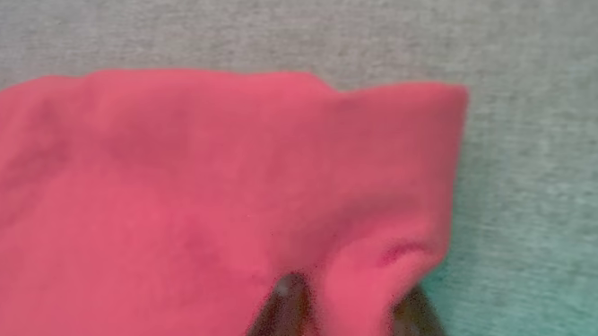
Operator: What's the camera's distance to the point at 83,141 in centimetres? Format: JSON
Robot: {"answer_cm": 11.9}
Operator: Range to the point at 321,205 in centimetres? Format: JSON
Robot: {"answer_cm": 9.2}
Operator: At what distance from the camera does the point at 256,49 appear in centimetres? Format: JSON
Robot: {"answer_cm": 12.6}
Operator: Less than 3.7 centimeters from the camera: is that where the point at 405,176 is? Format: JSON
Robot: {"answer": false}
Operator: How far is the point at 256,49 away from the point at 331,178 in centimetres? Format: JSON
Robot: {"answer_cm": 5.1}
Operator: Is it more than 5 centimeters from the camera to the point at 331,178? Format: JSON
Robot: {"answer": true}
